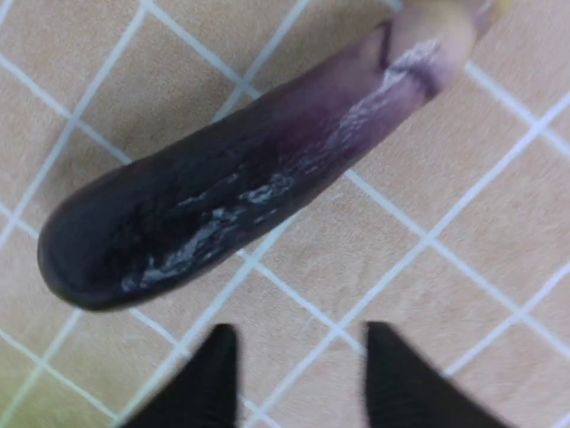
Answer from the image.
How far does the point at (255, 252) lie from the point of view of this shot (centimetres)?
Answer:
I'd estimate 18.2 centimetres.
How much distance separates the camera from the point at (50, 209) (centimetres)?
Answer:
Depth: 18.8 centimetres.
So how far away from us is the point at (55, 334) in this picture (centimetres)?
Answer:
The point at (55, 334) sits about 20.4 centimetres away.
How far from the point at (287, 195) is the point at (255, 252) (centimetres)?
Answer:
About 4.6 centimetres, straight-line.
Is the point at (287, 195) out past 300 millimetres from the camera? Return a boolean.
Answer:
false
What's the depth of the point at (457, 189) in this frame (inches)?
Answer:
About 6.5 inches from the camera.
